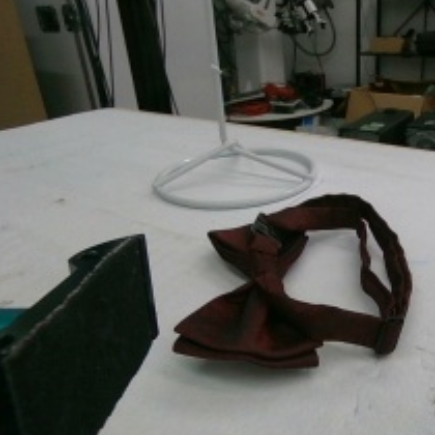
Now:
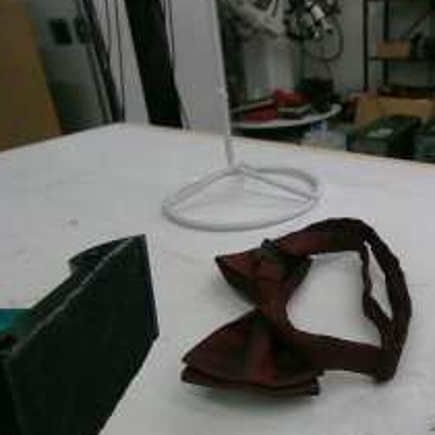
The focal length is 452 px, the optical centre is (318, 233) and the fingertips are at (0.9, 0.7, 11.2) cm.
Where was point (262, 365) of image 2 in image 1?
[258, 336]
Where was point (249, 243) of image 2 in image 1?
[243, 220]
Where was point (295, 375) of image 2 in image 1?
[293, 346]
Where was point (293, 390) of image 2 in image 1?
[290, 361]
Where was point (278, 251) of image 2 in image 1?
[274, 226]
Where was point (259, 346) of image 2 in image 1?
[255, 317]
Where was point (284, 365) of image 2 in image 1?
[282, 336]
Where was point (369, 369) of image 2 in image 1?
[370, 341]
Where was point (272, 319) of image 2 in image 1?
[268, 290]
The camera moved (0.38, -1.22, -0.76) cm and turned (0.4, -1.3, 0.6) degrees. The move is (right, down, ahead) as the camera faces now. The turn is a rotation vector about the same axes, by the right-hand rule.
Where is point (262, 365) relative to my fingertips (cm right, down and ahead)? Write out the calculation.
Match in image 1: (258, 336)
Lens distortion: small
With the camera's turn undone = (258, 336) rotated by (-0.4, 1.3, -0.6) degrees = (269, 340)
Parallax in y = 340 - 365 = -25 px
Pixels from centre = 340 - 233 = 107 px
Depth = (focal length × move down - pixels from centre × move ahead) / parallax = (452 × (-1.22) - 107 × (-0.76)) / (-25) = (-551.44 - (-81.32)) / (-25) = -470.12 / (-25) = 18.8 cm
Right of the camera = (x - centre x) × depth / focal length = (262 - 318) × 18.8 / 452 = -2.3 cm
Down from the camera = (y - centre y) × depth / focal length = (365 - 233) × 18.8 / 452 = 5.5 cm
Offset = (right, down, depth) - fingertips = (-2.3, 5.5, 18.8) - (0.9, 0.7, 11.2) = (-3.2, 4.8, 7.6) cm
Between the fingers? no
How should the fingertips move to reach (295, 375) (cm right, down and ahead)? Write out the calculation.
Match in image 1: (293, 346)
Lens distortion: small
With the camera's turn undone = (293, 346) rotated by (-0.4, 1.3, -0.6) degrees = (304, 349)
Parallax in y = 349 - 375 = -26 px
Pixels from centre = 349 - 233 = 116 px
Depth = (focal length × move down - pixels from centre × move ahead) / parallax = (452 × (-1.22) - 116 × (-0.76)) / (-26) = (-551.44 - (-88.16)) / (-26) = -463.28 / (-26) = 17.8 cm
Right of the camera = (x - centre x) × depth / focal length = (295 - 318) × 17.8 / 452 = -0.9 cm
Down from the camera = (y - centre y) × depth / focal length = (375 - 233) × 17.8 / 452 = 5.6 cm
Offset = (right, down, depth) - fingertips = (-0.9, 5.6, 17.8) - (0.9, 0.7, 11.2) = (-1.8, 4.9, 6.6) cm
Between the fingers? no
